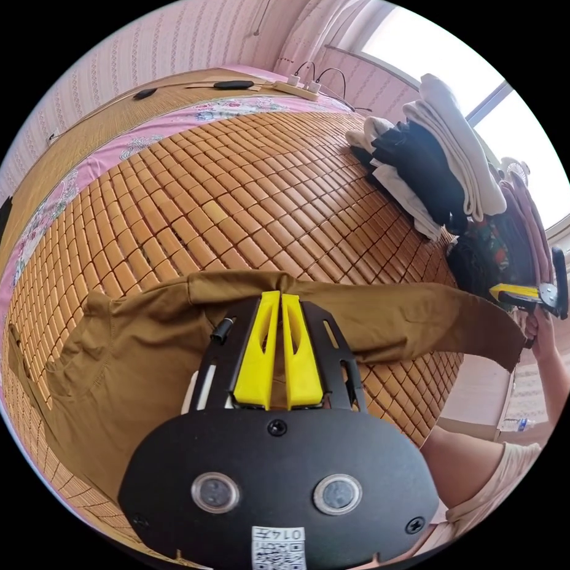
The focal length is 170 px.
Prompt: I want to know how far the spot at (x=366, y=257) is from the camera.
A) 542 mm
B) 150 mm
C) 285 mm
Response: C

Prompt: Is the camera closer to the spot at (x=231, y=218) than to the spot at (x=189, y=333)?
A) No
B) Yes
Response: A

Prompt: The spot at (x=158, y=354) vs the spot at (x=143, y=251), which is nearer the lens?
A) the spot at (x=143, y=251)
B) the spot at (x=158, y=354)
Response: B

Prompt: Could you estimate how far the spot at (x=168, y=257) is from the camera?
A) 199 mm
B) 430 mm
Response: A

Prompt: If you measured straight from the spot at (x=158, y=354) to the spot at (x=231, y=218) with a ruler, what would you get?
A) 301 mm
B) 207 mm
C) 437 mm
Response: B

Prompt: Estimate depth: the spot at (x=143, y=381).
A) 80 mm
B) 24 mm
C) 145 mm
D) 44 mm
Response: C

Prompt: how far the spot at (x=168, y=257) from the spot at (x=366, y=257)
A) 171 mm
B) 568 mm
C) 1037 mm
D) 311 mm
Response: D

